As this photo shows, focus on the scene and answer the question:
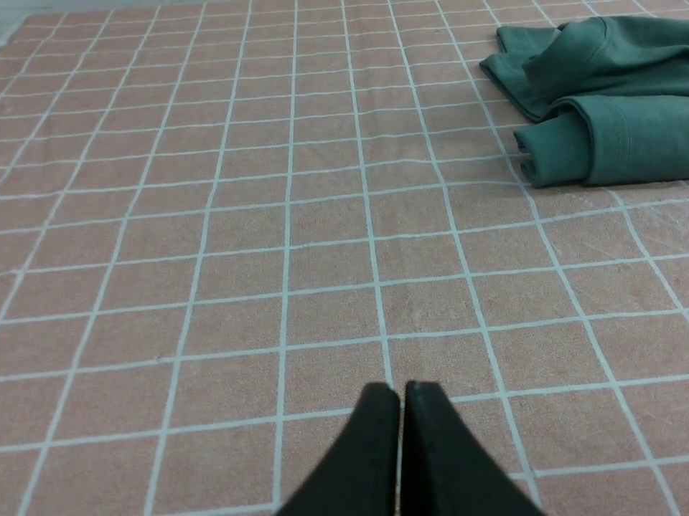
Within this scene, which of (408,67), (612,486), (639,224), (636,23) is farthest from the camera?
(408,67)

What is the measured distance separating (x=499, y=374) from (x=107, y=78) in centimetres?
44.2

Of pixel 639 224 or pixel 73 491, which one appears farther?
pixel 639 224

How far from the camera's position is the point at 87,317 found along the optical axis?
0.333 m

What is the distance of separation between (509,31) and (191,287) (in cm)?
38.3

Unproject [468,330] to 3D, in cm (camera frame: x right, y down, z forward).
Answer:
(5.8, 3.4, 30.1)

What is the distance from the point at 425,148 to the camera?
43.5 centimetres

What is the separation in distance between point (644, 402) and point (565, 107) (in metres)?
0.209

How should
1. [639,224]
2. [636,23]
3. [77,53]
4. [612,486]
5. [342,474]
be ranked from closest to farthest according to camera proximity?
[342,474] < [612,486] < [639,224] < [636,23] < [77,53]

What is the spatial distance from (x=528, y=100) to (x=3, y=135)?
383 mm

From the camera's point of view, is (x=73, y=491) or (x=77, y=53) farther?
(x=77, y=53)

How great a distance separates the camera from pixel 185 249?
1.213 ft

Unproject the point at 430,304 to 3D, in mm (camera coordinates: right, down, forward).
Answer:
(43, 23, 317)

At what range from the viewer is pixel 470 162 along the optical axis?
16.38 inches

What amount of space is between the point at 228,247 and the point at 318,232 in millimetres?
51

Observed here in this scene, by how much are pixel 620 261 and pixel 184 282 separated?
0.747 feet

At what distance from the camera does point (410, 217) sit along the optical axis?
374 mm

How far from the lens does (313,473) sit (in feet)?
0.275

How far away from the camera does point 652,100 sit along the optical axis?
37.9 cm

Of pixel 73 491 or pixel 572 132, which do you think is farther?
pixel 572 132

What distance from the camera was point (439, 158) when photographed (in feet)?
1.387

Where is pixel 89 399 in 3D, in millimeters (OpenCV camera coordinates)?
(-111, 62, 291)

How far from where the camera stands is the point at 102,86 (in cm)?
55.3
